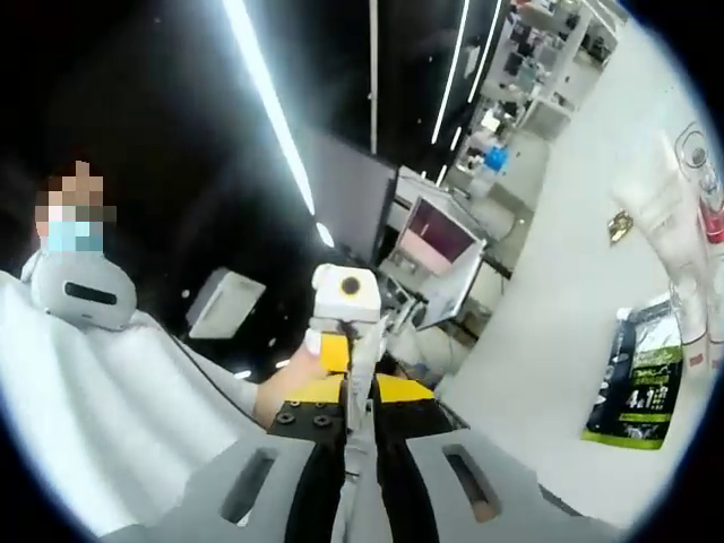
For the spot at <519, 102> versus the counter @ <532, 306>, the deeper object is the spot at <519, 102>.
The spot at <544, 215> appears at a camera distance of 0.59 m.
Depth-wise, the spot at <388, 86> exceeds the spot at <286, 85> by 1.03 m.
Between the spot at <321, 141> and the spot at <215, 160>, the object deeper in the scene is the spot at <215, 160>.
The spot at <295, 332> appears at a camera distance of 4.44 m.
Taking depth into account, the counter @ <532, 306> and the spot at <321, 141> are 0.70 m apart.
